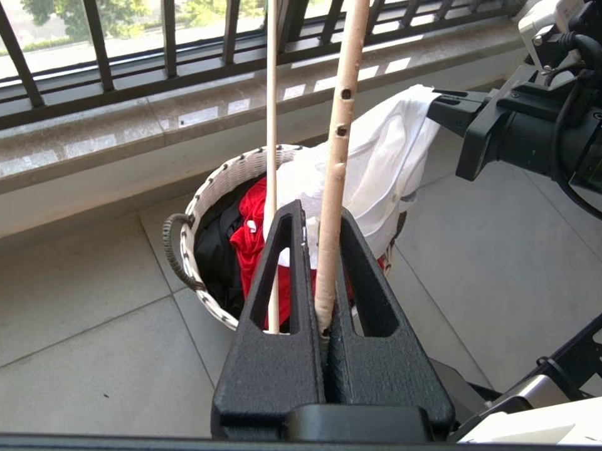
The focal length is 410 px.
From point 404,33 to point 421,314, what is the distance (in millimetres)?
766

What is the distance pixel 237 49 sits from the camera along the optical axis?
92.1 cm

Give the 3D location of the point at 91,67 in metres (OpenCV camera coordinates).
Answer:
(-0.415, -0.314, 0.781)

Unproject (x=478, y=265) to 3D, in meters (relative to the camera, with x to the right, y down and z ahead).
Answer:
(0.520, 0.119, 1.229)

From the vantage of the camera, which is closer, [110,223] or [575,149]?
[575,149]

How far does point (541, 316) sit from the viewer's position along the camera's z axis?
1195 mm

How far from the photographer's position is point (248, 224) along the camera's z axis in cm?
72.7

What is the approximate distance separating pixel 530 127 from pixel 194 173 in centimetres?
83.0

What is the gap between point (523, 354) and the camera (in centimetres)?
112.0

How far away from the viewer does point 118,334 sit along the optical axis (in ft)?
2.925

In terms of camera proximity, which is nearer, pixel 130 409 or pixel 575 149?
pixel 575 149

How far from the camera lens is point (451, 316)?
112.6 centimetres

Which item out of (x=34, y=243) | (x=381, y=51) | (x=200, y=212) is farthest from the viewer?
(x=381, y=51)

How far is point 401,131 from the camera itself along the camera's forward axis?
0.424 m

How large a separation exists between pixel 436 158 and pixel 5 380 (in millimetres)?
1353

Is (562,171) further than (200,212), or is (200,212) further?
(200,212)

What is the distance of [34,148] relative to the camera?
0.756 meters

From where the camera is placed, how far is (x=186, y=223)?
696 mm

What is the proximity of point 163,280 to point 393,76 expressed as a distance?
821 mm

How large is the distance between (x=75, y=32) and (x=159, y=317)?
61.3 cm

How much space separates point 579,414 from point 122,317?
33.75 inches

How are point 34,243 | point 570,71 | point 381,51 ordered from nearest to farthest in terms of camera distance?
point 570,71, point 34,243, point 381,51

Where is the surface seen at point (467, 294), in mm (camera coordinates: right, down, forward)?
(465, 195, 1171)
